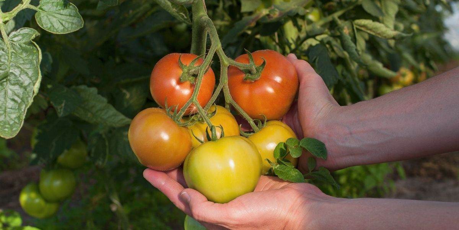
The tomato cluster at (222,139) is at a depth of 23 in.
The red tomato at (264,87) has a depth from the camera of 25 in.
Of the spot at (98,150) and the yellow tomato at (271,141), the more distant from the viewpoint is the spot at (98,150).
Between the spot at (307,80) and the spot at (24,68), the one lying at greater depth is the spot at (307,80).
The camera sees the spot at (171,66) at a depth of 24 in.
